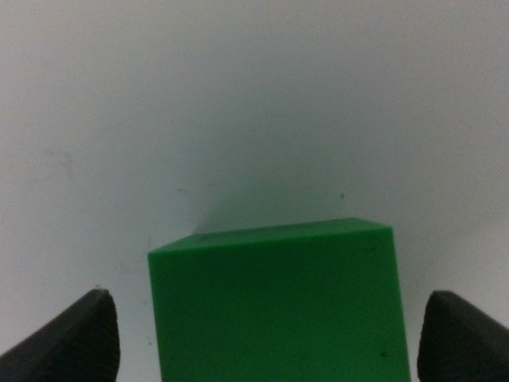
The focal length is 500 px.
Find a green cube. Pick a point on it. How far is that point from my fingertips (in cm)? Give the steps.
Where the fingertips would meet: at (268, 331), depth ≈ 11.9 cm
Green cube: at (278, 310), depth ≈ 10.6 cm
Forward = object depth − fingertip depth = 10.6 − 11.9 = -1.3 cm
Right of the fingertips ≈ 0.1 cm
Down from the fingertips ≈ -0.8 cm
Straight-line distance = √(forward² + right² + down²) = √((-1.3)² + 0.1² + (-0.8)²) = 1.5 cm
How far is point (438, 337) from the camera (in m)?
0.108
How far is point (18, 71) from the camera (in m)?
0.149
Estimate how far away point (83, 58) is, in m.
0.147
